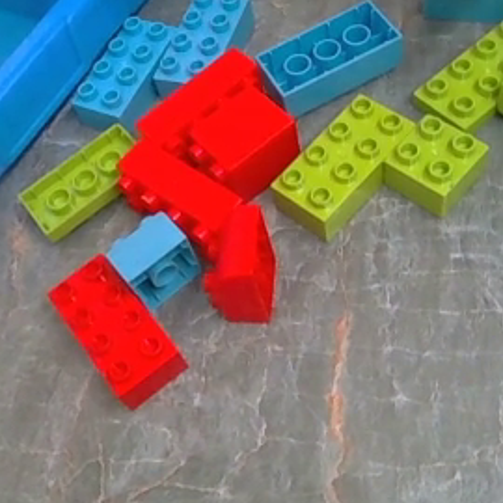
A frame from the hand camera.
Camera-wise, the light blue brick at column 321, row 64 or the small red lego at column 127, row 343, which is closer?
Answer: The small red lego
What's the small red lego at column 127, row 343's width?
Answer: Approximately 0.031 meters
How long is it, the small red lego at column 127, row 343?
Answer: Approximately 0.065 meters
